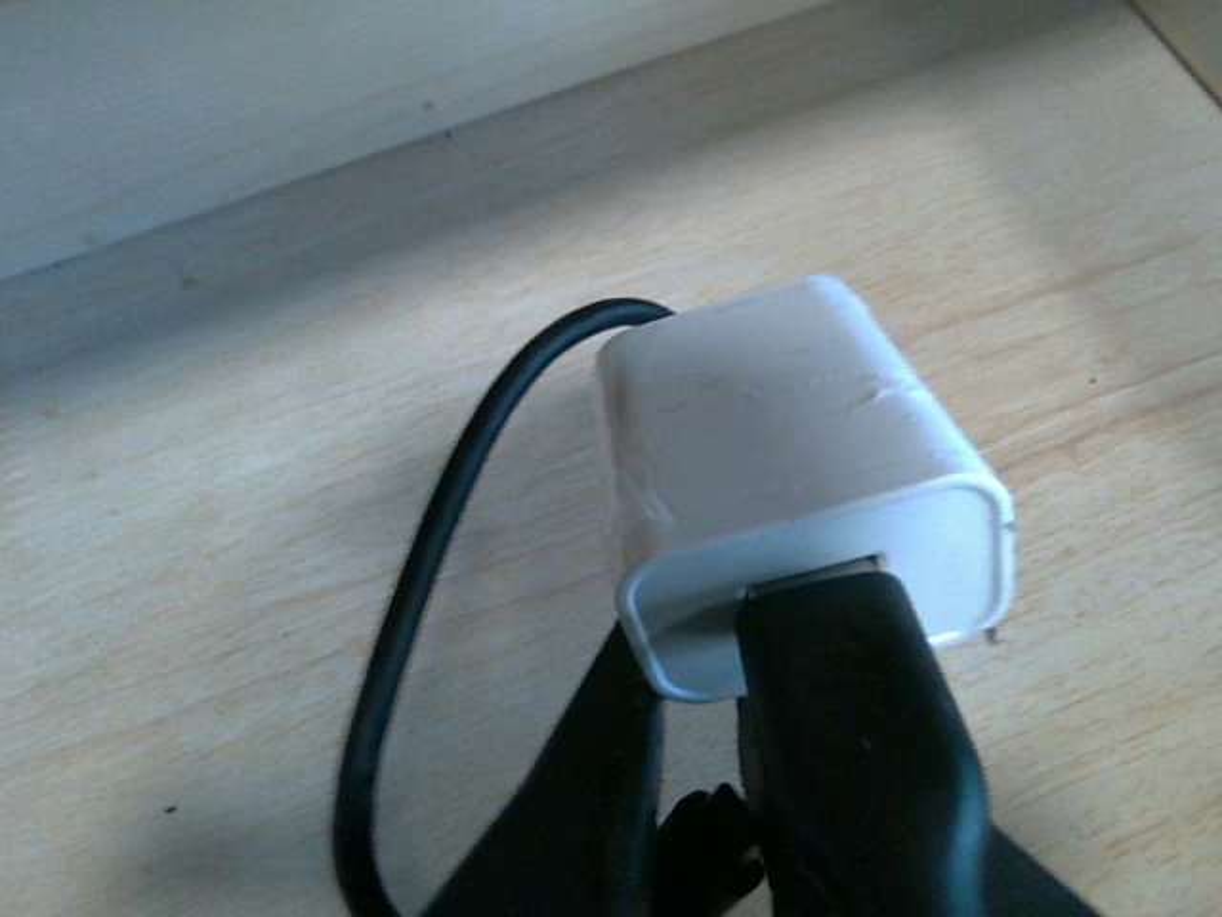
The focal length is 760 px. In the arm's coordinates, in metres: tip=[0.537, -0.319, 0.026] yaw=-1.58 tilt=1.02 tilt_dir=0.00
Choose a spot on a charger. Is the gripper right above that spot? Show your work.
Charger: at (783, 440)
Where the gripper would land: (677, 629)
Error right in the image ≈ 0.009 m
Error up in the image ≈ 0.011 m
Image right, in the arm's axes = (cos(yaw), sin(yaw)) = (cos(-1.58), sin(-1.58)) = (-0.009, -1.000)
Image up, in the arm's axes = (-sin(yaw), cos(yaw)) = (1.000, -0.009)
Move = error right · image right + error up · image up = 0.009 · (-0.009, -1.000) + 0.011 · (1.000, -0.009) = (0.011, -0.009) m
New position = tip + move = (0.537, -0.319) + (0.011, -0.009) = (0.548, -0.328) m
Distance to move = √(0.011² + (-0.009)²) = 0.014 m
Lined up (within 0.02 m)? 0.014 < 0.02, so yes
